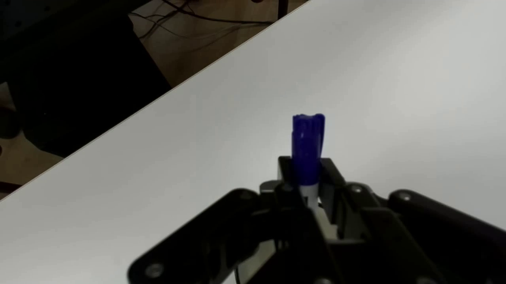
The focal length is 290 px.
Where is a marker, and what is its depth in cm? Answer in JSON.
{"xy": [308, 123], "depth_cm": 15.0}
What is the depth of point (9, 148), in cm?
114.4
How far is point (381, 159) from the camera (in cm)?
32.1
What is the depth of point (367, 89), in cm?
34.6
